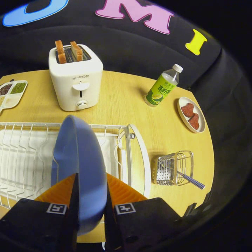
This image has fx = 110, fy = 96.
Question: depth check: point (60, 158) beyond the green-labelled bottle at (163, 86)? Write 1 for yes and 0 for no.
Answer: 0

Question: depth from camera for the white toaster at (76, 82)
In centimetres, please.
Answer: 20.6 cm

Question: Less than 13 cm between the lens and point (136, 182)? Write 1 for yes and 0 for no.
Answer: 0

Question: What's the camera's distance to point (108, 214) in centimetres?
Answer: 5.9 cm

